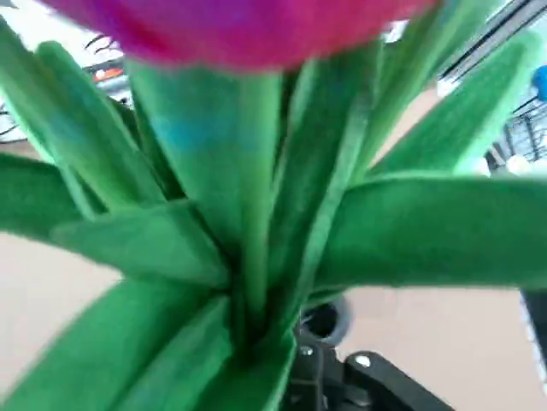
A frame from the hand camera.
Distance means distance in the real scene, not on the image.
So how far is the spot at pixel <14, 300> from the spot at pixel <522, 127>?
2.055 metres
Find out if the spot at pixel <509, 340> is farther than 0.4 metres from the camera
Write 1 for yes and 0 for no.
1
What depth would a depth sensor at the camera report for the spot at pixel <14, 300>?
0.605 metres
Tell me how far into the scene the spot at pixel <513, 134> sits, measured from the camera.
1.615 metres
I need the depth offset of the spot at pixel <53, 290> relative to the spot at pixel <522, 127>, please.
-0.998 metres
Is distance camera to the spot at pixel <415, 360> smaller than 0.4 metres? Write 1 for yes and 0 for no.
0
